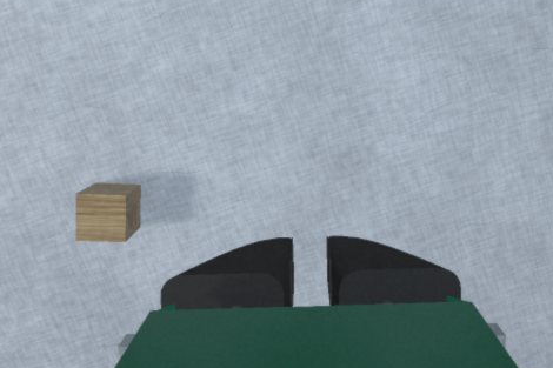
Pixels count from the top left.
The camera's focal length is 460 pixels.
| the block @ [108, 212] lateral side vs the fingertips | left |
| gripper advance needed to reach the block @ [108, 212] (centimeters) | 12.2 |
| the point at [132, 302] left or right of hand | left |
| gripper line to the point at [132, 302], vertical (wrist cam) (centimeters; count down as positive) | 9.9 |
| alignment offset from the tool axis to the point at [525, 29] (centimeters; positive means right and down) | [15.2, -9.4] |
